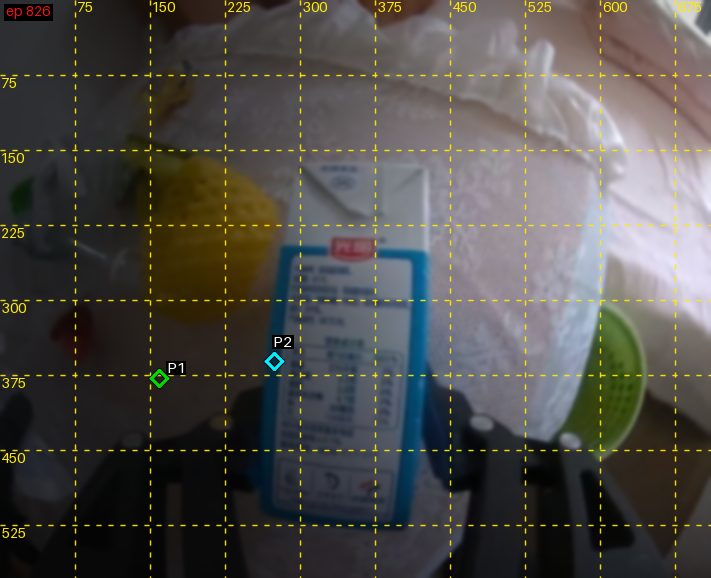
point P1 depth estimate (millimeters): 150
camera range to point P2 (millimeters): 75
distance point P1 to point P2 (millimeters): 126
